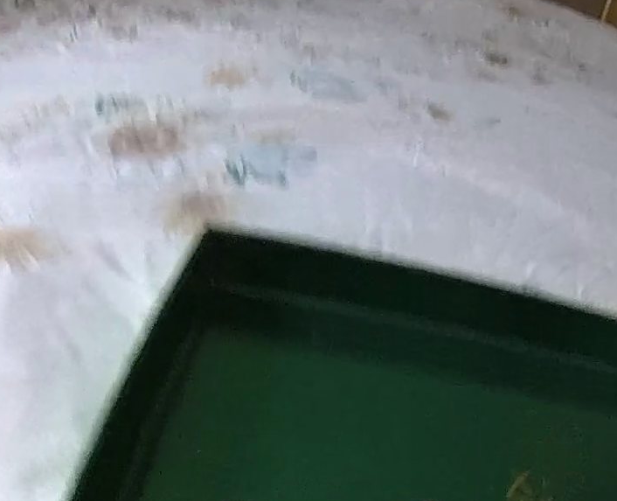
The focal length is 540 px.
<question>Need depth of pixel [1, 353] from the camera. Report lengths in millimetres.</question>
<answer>It's 204 mm away.</answer>
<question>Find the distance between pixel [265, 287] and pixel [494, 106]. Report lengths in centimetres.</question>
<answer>Roughly 47.0 cm in a straight line.</answer>
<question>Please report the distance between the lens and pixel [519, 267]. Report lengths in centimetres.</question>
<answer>Close to 30.9 cm.</answer>
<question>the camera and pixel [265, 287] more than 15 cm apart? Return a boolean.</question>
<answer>true</answer>
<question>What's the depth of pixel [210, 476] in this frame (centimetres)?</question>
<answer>Maybe 17.2 cm.</answer>
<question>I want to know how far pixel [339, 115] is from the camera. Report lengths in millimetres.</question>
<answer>Pixel [339, 115] sits about 475 mm away.</answer>
